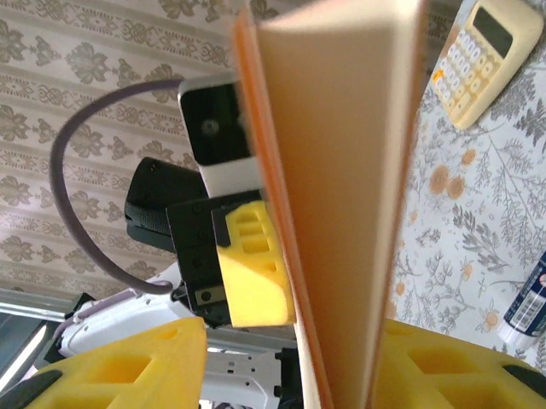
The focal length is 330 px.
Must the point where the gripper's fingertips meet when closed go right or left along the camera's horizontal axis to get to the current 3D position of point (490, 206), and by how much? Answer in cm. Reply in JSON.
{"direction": "right", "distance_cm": 22.4}

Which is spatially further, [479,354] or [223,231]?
[223,231]

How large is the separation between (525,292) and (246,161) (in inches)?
9.59

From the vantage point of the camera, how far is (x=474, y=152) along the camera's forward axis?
0.387 m

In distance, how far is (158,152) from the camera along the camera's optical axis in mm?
646

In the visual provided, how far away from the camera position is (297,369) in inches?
17.55

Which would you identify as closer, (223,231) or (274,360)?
(223,231)

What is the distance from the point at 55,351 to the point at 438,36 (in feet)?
2.360

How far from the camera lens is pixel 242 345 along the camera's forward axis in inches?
30.70

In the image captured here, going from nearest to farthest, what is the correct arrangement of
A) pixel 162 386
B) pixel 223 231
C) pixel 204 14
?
pixel 162 386 → pixel 223 231 → pixel 204 14

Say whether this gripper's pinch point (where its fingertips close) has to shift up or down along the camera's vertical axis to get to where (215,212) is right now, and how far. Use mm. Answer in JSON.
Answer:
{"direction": "up", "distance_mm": 32}

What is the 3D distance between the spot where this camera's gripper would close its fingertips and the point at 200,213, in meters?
0.101

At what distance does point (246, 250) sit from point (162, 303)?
22.2 cm

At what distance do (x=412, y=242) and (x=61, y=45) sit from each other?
654 mm

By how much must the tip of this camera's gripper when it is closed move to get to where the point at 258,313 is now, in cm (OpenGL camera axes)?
(-0.8, -0.5, -2.9)

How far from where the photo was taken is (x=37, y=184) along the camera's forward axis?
665 millimetres

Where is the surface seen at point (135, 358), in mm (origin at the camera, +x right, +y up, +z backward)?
(-30, -33, -71)

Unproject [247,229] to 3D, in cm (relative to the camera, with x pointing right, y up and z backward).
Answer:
(-1.2, -1.1, -14.8)

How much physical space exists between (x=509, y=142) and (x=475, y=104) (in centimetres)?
6.3

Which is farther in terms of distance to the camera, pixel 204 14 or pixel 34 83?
pixel 34 83

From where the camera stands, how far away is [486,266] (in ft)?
1.091

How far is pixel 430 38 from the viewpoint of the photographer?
22.42 inches

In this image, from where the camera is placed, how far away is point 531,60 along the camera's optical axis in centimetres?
33.4

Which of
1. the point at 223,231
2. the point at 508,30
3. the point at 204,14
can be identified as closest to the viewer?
the point at 223,231

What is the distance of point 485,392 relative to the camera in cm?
5.9

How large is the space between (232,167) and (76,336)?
30.9 centimetres

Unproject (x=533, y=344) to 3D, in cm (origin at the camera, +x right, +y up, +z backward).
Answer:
(21.0, -11.4, -26.8)
